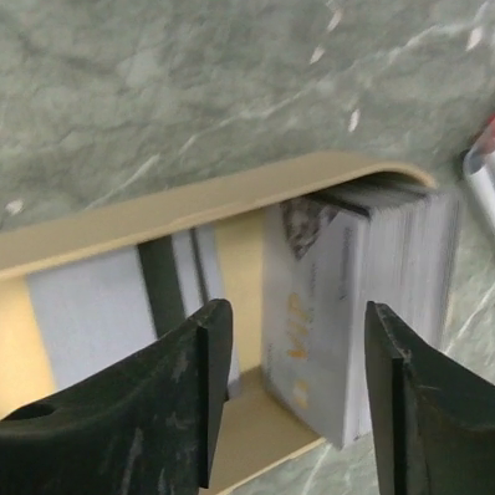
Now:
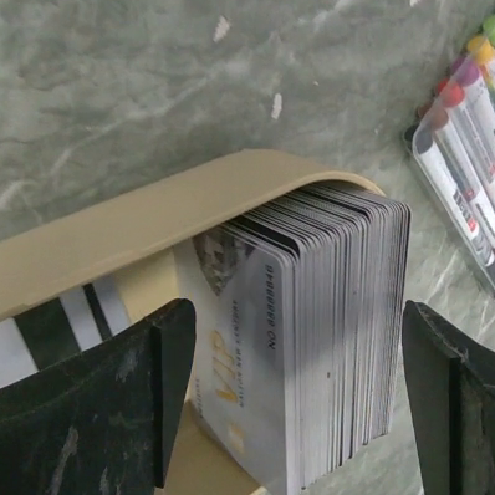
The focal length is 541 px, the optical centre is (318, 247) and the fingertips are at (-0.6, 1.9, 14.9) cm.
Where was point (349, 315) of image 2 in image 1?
[407, 283]
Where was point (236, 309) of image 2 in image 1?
[314, 271]
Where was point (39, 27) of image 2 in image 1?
[187, 41]
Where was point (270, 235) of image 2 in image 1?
[349, 205]
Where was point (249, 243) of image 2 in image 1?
[332, 210]
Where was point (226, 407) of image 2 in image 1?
[294, 364]
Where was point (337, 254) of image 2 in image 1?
[402, 226]
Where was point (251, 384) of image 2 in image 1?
[320, 341]
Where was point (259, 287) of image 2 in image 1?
[336, 248]
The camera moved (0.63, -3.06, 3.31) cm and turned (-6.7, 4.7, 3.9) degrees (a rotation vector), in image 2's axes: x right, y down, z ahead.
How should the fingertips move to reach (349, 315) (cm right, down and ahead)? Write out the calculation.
In image 1: (407, 283)
Lens distortion: small
Corrected for the turn = (407, 283) rotated by (6.7, -4.7, -3.9) degrees = (362, 215)
Disparity in y = 215 − 315 = -100 px
Pixels from centre = 215 − 247 = -32 px
Depth = (focal length × move down − pixels from centre × move ahead) ÷ disparity = (541 × (-3.06) − (-32) × 3.31) ÷ (-100) = (-1655.46 − (-105.92)) ÷ (-100) = -1549.54 ÷ (-100) = 15.5 cm
Right of the camera = (x − centre x) × depth ÷ focal length = (349 − 318) × 15.5 ÷ 541 = 0.9 cm
Down from the camera = (y − centre y) × depth ÷ focal length = (315 − 247) × 15.5 ÷ 541 = 1.9 cm
Offset = (right, down, depth) − fingertips = (0.9, 1.9, 15.5) − (-0.6, 1.9, 14.9) = (1.5, 0.0, 0.6) cm
Between the fingers? yes
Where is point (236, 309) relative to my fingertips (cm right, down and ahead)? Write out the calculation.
In image 1: (314, 271)
Lens distortion: small
Corrected for the turn = (314, 271) rotated by (6.7, -4.7, -3.9) degrees = (269, 209)
Disparity in y = 209 − 309 = -100 px
Pixels from centre = 209 − 247 = -38 px
Depth = (focal length × move down − pixels from centre × move ahead) ÷ disparity = (541 × (-3.06) − (-38) × 3.31) ÷ (-100) = (-1655.46 − (-125.78)) ÷ (-100) = -1529.68 ÷ (-100) = 15.3 cm
Right of the camera = (x − centre x) × depth ÷ focal length = (236 − 318) × 15.3 ÷ 541 = -2.3 cm
Down from the camera = (y − centre y) × depth ÷ focal length = (309 − 247) × 15.3 ÷ 541 = 1.8 cm
Offset = (right, down, depth) − fingertips = (-2.3, 1.8, 15.3) − (-0.6, 1.9, 14.9) = (-1.7, -0.1, 0.4) cm
Between the fingers? yes
